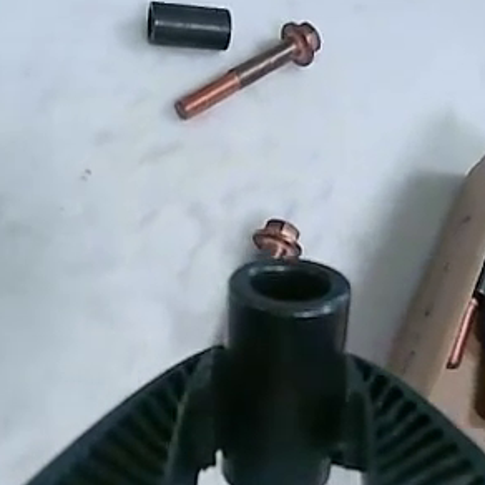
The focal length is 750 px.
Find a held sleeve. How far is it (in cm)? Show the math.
Location: (289, 331)
Edges: (211, 382), (349, 378)
Size in pixels = sqrt((349 - 211)**2 + (382 - 378)**2) = 138 px
Actual size ~ 2.3 cm
Distance from the camera = focal length * actual size / size in pixels = 750 * 2.3 / 138 = 12.5 cm
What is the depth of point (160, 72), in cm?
34.2
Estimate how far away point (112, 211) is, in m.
0.30
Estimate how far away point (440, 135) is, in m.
0.37
